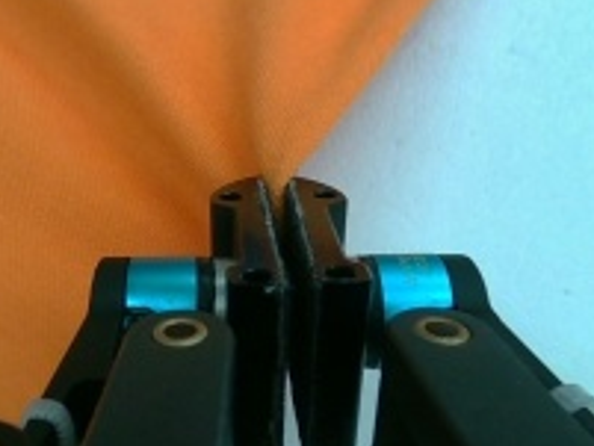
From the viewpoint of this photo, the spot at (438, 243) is 145 millimetres away.
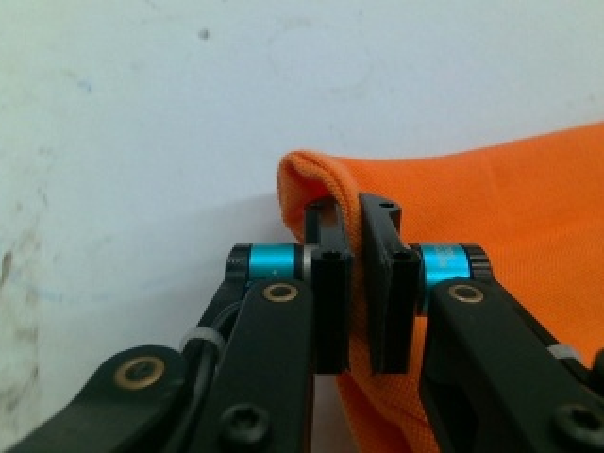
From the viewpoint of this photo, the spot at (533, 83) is 204 millimetres away.
